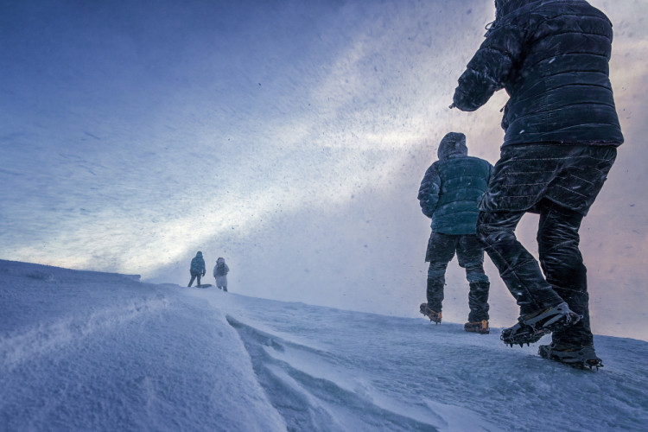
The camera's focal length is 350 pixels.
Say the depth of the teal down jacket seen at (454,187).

About 2.96 meters from the camera.

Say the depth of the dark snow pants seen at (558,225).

About 1.50 meters from the camera.

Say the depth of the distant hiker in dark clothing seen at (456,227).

About 2.85 meters from the camera.

